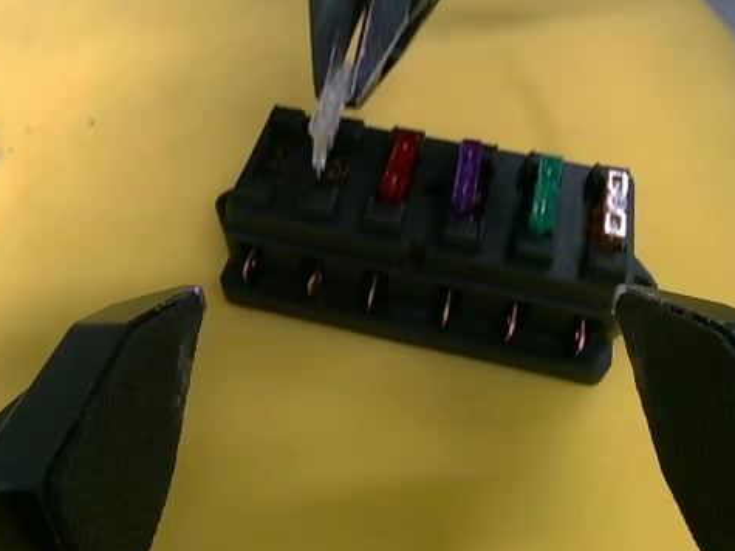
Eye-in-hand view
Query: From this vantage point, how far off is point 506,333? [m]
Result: 0.148 m.
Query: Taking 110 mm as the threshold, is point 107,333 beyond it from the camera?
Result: No.
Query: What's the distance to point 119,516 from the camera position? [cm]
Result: 6.9 cm.
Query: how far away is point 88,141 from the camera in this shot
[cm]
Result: 19.4 cm.
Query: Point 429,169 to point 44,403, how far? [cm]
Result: 11.0 cm.
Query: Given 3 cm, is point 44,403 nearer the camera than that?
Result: No.
